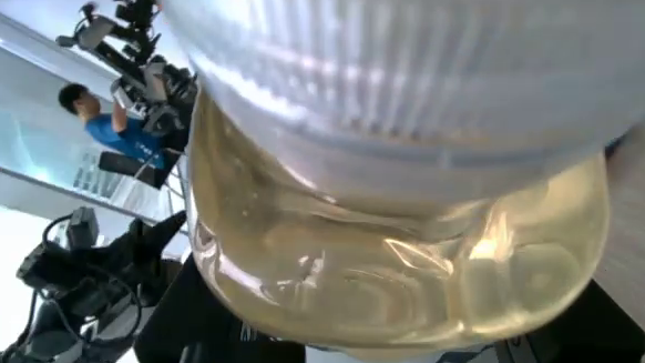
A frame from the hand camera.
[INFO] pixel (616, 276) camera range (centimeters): 37.7
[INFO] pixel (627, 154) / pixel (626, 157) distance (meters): 0.003
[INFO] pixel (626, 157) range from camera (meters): 0.417
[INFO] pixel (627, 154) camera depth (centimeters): 41.7
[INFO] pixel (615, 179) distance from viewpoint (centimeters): 41.7
